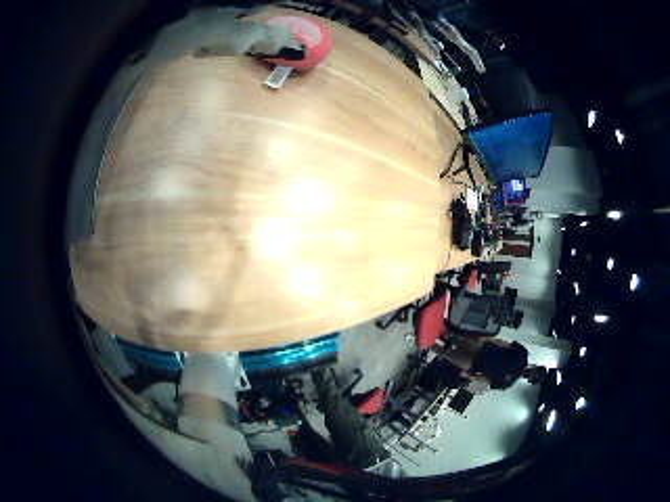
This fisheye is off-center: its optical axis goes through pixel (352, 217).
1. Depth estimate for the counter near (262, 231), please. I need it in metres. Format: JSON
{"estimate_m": 0.177}
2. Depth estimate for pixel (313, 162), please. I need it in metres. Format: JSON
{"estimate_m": 0.209}
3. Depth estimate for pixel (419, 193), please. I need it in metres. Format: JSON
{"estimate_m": 0.361}
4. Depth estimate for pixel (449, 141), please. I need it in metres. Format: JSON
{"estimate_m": 0.594}
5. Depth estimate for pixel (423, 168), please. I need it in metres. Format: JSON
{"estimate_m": 0.372}
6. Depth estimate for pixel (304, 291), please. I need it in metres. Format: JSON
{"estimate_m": 0.210}
